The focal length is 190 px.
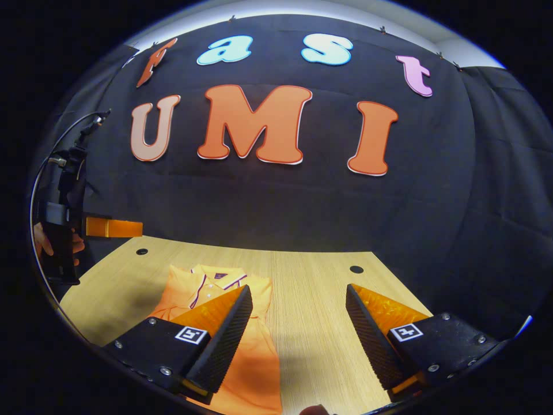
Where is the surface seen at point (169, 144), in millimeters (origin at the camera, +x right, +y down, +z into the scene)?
(-382, -252, 540)

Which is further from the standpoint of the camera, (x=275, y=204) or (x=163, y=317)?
(x=275, y=204)

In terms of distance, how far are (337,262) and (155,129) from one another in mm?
873

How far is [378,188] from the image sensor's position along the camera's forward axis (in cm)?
57.1

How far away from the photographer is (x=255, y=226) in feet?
2.15

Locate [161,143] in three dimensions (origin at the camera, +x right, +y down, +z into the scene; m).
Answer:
(-0.421, -0.260, 0.538)

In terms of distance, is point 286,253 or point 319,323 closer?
point 319,323

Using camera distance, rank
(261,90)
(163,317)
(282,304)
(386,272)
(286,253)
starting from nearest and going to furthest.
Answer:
(163,317), (282,304), (261,90), (386,272), (286,253)

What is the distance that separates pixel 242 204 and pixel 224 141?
244 mm

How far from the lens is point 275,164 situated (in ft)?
1.83

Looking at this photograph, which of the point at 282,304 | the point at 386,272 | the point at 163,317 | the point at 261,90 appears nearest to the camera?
the point at 163,317

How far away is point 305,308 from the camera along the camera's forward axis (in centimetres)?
38.6

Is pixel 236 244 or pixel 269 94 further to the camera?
pixel 236 244

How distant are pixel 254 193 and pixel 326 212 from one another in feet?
0.84

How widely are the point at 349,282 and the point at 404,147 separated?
1.816 feet

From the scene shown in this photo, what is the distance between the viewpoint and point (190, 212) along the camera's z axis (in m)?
0.65

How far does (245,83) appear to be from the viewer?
0.46 meters

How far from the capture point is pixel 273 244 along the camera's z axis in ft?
2.25

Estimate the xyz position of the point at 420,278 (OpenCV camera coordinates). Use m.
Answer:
(0.652, 0.370, 0.595)

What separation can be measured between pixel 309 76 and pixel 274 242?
2.206ft

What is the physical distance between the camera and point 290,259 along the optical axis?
636 mm

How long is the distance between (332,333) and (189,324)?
1.158 ft

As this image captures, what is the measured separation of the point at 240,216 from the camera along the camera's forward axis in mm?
642
